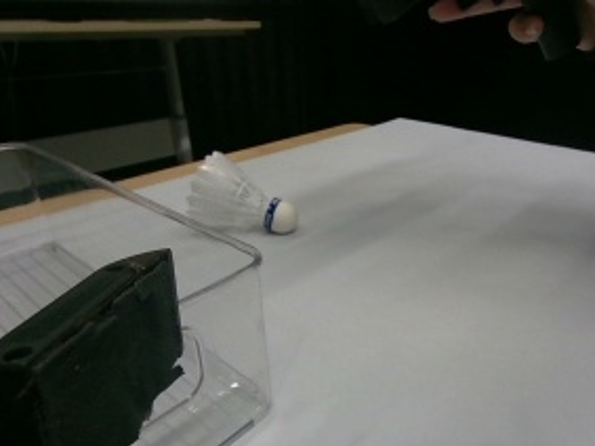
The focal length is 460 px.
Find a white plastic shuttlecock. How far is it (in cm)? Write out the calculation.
Pixel: (230, 205)
Endpoints: (194, 176), (271, 232)
Apparent size = sqrt((271 - 194)^2 + (232 - 176)^2) = 95 px
Physical size: about 7.0 cm
Distance = focal length * physical size / apparent size = 460 * 7.0 / 95 = 33.9 cm
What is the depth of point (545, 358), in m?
0.238
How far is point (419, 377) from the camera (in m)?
0.223
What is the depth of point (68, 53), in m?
1.772
